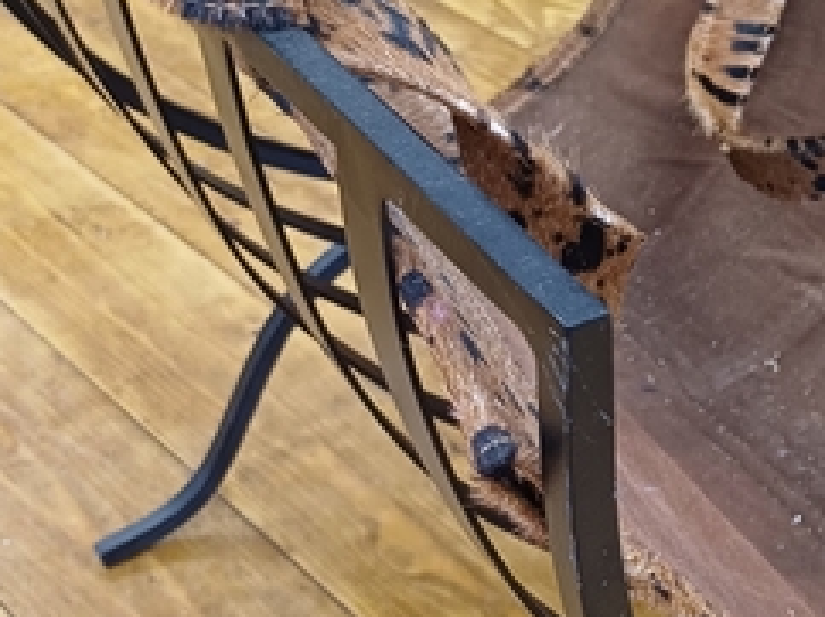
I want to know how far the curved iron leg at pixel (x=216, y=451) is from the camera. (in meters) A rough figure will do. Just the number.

1.4

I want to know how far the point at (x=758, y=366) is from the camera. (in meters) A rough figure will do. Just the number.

1.3

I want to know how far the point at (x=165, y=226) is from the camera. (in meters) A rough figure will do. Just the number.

1.6

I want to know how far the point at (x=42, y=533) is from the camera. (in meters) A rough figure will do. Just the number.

1.4

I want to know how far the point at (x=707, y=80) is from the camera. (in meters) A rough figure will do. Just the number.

1.3

